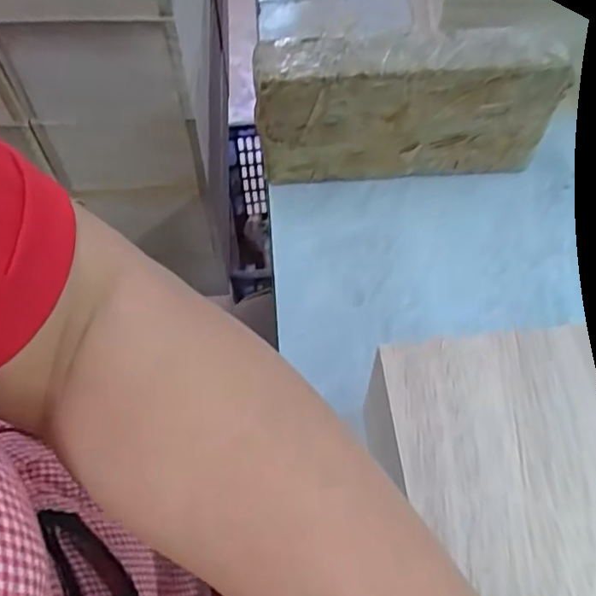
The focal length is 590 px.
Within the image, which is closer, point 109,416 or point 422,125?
point 109,416

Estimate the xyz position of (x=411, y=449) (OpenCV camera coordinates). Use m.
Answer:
(0.050, 0.067, 0.261)

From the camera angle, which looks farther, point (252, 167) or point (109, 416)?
point (252, 167)

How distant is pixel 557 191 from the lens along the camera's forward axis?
45.9cm

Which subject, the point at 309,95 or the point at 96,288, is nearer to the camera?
the point at 96,288

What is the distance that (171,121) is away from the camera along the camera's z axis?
0.459 meters

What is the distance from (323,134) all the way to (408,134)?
0.061 meters

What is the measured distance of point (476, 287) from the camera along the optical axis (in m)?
0.411

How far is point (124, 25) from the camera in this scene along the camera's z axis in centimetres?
38.1

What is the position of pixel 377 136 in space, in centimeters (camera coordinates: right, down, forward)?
(5.7, -11.6, 42.1)

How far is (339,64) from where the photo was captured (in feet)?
1.267

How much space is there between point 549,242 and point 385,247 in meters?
0.122

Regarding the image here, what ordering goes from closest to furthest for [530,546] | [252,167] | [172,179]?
1. [530,546]
2. [172,179]
3. [252,167]

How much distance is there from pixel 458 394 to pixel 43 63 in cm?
34.8

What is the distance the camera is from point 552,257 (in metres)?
0.429

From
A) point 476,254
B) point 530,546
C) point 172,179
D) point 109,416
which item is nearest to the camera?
point 109,416

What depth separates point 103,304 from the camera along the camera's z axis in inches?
7.75

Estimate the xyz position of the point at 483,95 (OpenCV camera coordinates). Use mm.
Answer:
(125, -136, 394)

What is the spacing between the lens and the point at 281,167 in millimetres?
443

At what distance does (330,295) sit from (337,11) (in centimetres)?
37.7

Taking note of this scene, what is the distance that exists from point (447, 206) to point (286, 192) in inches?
4.85

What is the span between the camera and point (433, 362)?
28.0cm

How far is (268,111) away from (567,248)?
0.792 feet
